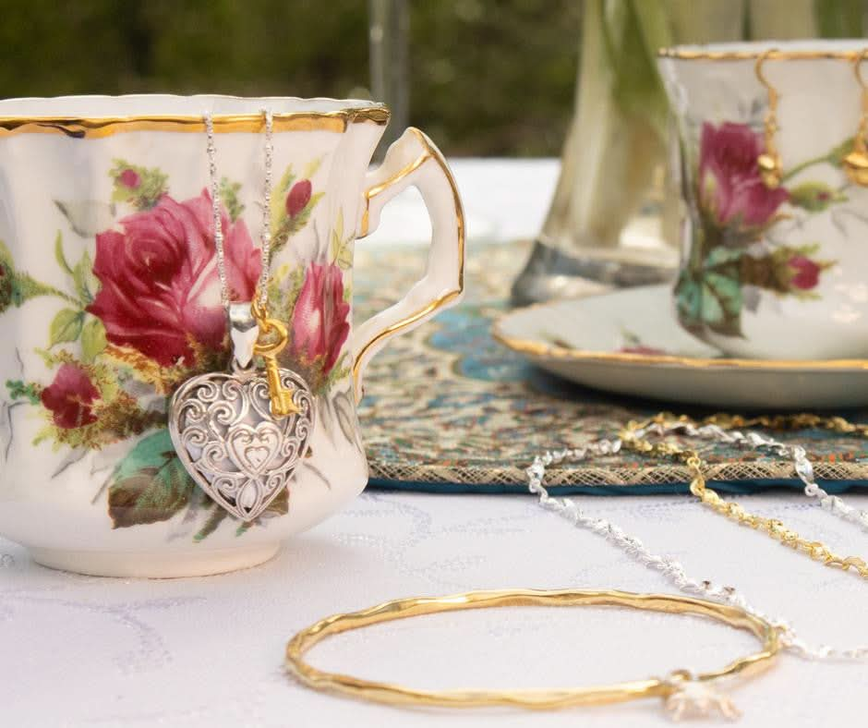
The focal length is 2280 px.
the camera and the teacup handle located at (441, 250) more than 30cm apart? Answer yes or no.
Yes.

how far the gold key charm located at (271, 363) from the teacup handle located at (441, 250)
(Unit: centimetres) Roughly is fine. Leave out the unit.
5

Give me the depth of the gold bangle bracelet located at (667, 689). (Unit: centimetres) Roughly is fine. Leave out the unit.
31

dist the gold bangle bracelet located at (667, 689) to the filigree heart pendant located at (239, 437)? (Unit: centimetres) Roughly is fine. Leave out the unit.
8

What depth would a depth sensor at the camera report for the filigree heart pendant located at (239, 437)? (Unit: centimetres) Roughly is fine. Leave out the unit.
35

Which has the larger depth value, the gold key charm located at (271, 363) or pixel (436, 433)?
pixel (436, 433)

